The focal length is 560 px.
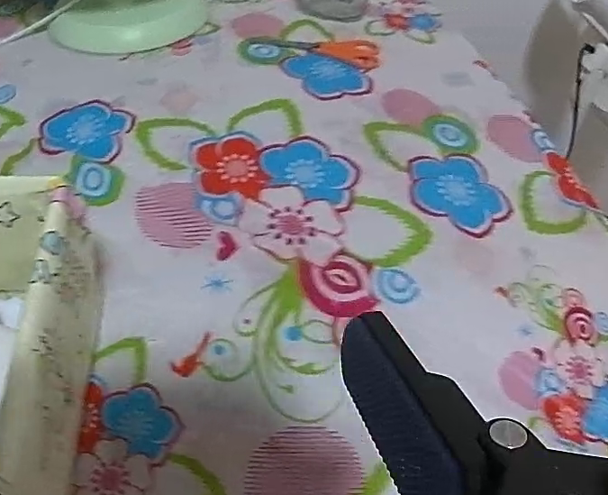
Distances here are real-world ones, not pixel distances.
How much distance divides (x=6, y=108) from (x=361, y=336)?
0.425 meters

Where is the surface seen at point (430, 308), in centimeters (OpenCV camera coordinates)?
(7.7, 3.8, 32.9)

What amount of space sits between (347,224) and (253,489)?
0.597 feet

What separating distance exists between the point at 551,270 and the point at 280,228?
0.631 feet

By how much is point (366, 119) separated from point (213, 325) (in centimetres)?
22.7

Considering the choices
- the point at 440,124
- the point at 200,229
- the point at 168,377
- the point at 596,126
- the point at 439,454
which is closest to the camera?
the point at 439,454

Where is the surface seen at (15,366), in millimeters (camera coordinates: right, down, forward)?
(-97, 45, 172)

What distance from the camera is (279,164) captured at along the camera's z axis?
1.309ft

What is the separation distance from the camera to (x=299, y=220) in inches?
14.39

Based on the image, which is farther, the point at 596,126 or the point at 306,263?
the point at 596,126

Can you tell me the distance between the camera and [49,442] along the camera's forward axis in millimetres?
189

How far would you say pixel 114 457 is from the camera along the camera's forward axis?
24.7cm

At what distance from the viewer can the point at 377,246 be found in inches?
14.07

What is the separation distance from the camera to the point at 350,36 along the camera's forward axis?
0.541 m

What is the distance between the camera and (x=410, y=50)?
0.532 m

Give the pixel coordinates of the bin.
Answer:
[55,362]

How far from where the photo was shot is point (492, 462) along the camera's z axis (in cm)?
7.9

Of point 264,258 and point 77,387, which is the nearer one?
point 77,387
